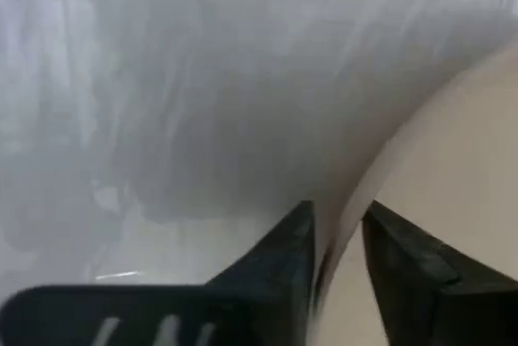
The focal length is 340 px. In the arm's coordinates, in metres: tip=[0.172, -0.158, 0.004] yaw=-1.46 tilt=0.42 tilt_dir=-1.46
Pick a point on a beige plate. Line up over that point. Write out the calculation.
Beige plate: pixel (514, 158)
Where the gripper would land: (333, 214)
Error right in the picture ≈ 0.081 m
Error up in the picture ≈ 0.009 m
Picture right, in the arm's axes = (cos(yaw), sin(yaw)) = (cos(-1.46), sin(-1.46)) = (0.111, -0.994)
Picture up, in the arm's axes = (-sin(yaw), cos(yaw)) = (0.994, 0.111)
Move = error right × picture right + error up × picture up = 0.081 × (0.111, -0.994) + 0.009 × (0.994, 0.111) = (0.018, -0.080) m
Goal = tip + move = (0.172, -0.158) + (0.018, -0.080) = (0.190, -0.238) m
Length of the move = √(0.018² + (-0.080)²) = 0.082 m
Lined up to begin with (within 0.02 m)? 0.082 ≥ 0.02, so no
